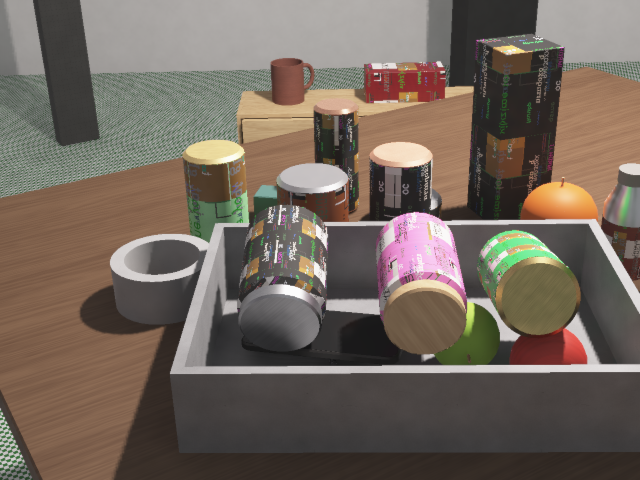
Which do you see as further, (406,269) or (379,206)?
(379,206)

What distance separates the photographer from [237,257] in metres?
0.896

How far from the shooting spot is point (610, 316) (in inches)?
31.43

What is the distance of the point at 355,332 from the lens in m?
0.797

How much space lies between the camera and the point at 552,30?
3921 millimetres

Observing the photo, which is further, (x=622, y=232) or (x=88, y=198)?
(x=88, y=198)

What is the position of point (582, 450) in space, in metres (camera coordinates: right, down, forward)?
(0.203, 0.162, 0.680)

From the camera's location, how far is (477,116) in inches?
40.32

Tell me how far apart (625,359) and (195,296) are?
1.224ft

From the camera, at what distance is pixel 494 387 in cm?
65.6

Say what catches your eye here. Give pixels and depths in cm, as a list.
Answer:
- jar (420, 284): 68.7 cm

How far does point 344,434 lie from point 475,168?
0.470 m

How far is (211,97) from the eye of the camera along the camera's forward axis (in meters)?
3.653

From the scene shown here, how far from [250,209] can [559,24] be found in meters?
3.173

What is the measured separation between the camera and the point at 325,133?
3.371 feet

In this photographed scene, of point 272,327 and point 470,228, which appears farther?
point 470,228

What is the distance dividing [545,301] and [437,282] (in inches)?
3.35

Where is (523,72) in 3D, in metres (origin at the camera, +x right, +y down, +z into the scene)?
(0.221, -0.182, 0.956)
